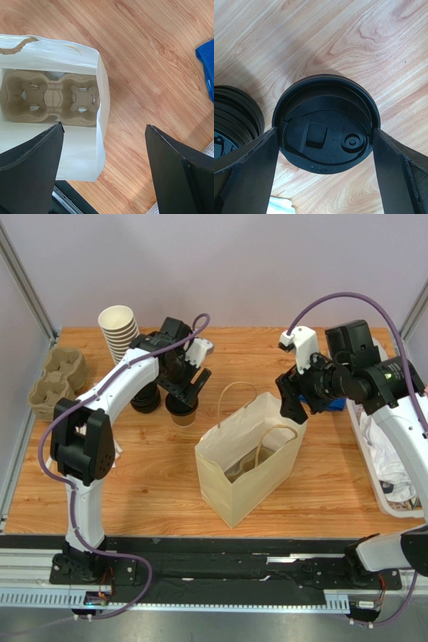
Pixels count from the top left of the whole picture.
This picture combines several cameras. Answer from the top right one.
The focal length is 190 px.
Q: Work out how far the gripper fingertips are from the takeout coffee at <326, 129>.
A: roughly 0.5 cm
